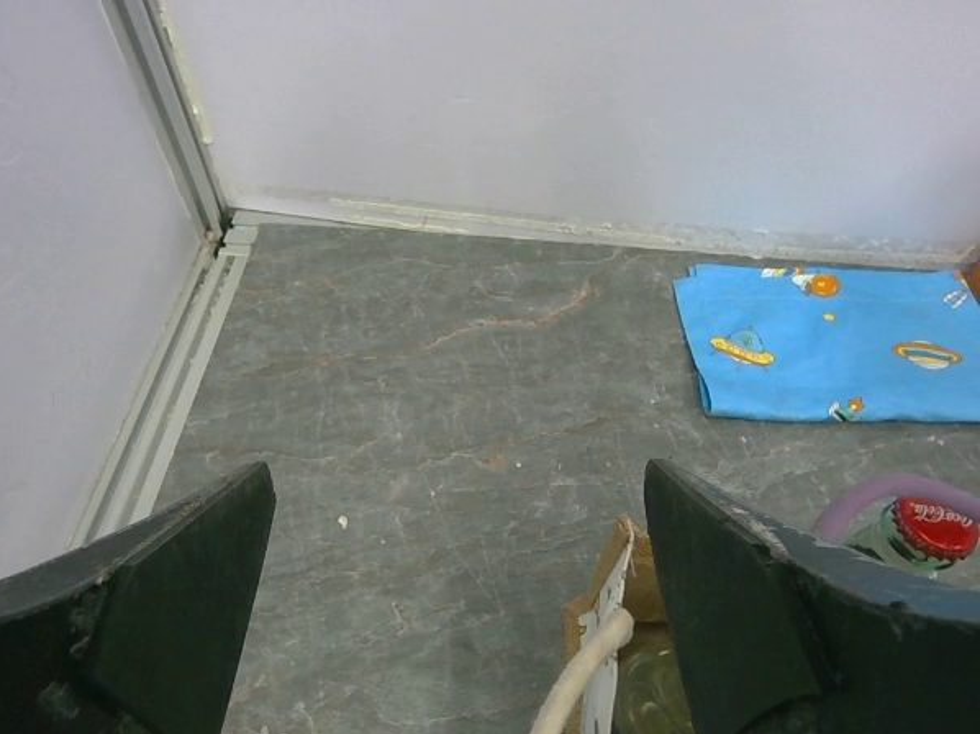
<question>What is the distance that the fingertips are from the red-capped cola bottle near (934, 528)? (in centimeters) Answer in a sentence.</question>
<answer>I estimate 19.3 cm.</answer>
